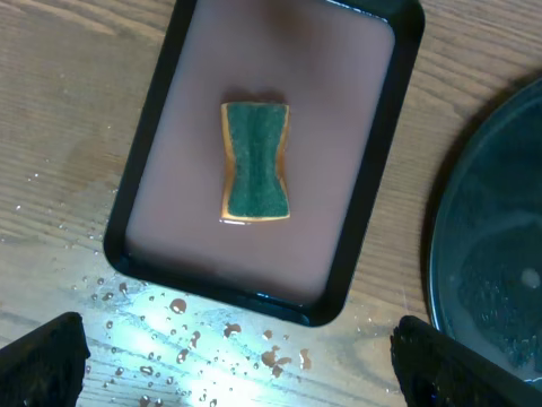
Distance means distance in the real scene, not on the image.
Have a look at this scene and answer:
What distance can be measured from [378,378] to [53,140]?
34.7 cm

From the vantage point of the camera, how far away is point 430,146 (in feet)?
1.113

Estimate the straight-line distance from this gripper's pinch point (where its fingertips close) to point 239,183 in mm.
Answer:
196

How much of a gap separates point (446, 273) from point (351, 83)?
18.7cm

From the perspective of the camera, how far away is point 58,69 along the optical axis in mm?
287

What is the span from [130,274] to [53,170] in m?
0.107

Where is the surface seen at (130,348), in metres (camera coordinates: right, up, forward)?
(-0.119, -0.122, 0.299)

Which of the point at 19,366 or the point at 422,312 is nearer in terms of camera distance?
the point at 19,366

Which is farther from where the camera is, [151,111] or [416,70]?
[416,70]

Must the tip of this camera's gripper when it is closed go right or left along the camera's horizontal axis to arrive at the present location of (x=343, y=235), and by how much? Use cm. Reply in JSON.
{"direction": "right", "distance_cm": 7.1}

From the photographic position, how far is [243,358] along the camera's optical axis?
31.4 cm

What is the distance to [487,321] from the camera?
1.127 ft

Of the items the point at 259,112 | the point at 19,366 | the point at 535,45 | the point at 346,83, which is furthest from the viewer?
the point at 535,45

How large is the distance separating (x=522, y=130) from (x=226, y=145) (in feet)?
0.873

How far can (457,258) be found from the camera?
0.338 metres

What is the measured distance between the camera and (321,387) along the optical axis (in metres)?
0.326

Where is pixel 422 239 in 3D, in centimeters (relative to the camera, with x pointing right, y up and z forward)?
(13.5, -3.2, 33.9)

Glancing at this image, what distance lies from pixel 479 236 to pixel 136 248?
0.985 feet

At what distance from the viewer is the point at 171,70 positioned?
29.7cm

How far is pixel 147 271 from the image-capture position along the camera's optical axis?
11.62 inches

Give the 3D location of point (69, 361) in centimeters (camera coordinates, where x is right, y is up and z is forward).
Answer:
(-4.8, -3.8, 8.3)

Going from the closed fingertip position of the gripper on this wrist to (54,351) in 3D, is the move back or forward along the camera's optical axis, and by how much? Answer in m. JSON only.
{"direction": "back", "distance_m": 0.018}

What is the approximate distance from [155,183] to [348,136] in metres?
0.169

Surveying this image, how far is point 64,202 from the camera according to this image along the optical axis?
289 mm

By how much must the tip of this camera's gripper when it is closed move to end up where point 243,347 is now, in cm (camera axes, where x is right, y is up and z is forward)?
(-1.5, -9.0, 21.9)

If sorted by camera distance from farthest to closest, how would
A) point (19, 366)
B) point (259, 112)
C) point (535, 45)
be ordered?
1. point (535, 45)
2. point (259, 112)
3. point (19, 366)
